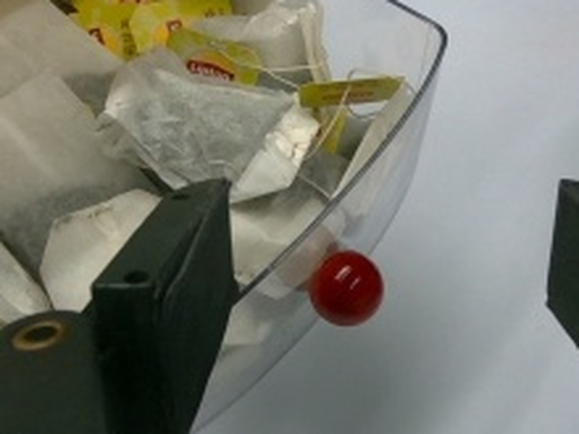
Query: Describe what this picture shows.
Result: A clear container full of tea bags, some with yellow tags, is seen next to a shiny red ball, with dark gripper fingers in the foreground.
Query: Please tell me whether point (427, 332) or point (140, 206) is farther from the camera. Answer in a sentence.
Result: Of point (427, 332) and point (140, 206), the more remote from the camera is point (427, 332).
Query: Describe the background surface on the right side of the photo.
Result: It is a plain, pale bluish-white surface.
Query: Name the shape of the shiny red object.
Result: It is round, like a ball.
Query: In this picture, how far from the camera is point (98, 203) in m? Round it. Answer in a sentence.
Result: Measured from the camera, point (98, 203) is 0.16m away.
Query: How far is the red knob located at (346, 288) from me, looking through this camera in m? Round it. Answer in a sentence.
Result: The red knob located at (346, 288) lies at roughly 0.13m from the camera.
